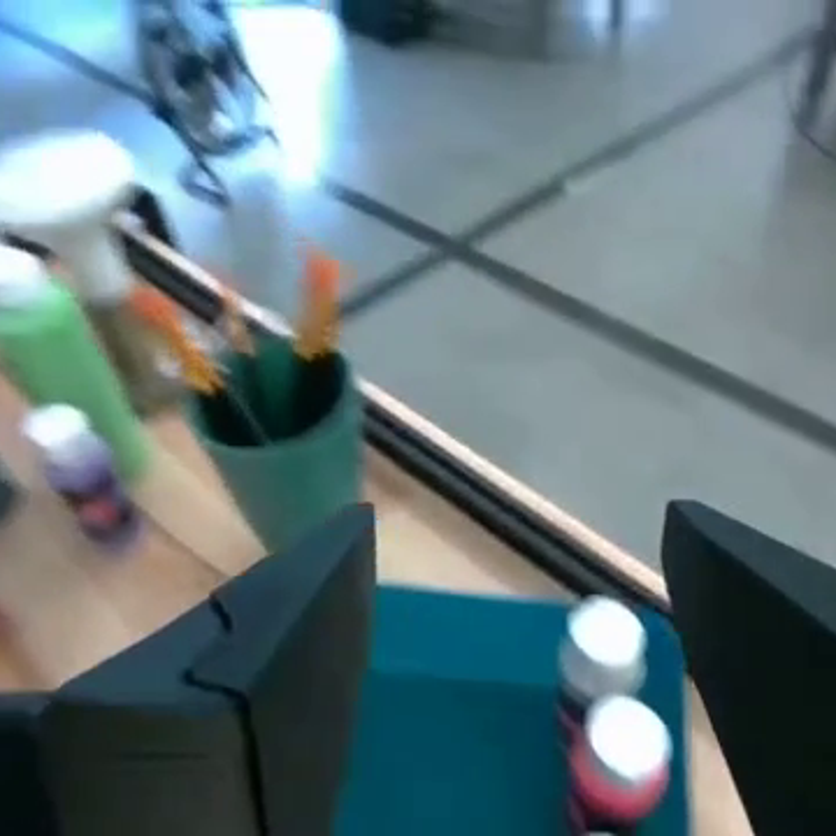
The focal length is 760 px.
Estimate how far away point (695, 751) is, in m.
0.363
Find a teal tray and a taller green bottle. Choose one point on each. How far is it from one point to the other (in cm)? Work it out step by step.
Teal tray: pixel (456, 753), depth ≈ 36.7 cm
Taller green bottle: pixel (38, 333), depth ≈ 40.1 cm
Offset across the image ≈ 30.6 cm
Depth offset = 40.1 − 36.7 = 3.4 cm
Total distance = √(offset across the image² + depth offset²) = √(30.6² + 3.4²) = 30.8 cm
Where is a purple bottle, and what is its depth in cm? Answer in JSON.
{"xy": [59, 430], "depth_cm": 39.3}
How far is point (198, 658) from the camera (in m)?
0.063
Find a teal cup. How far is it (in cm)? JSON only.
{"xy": [275, 426], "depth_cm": 41.8}
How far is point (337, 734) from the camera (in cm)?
8.4
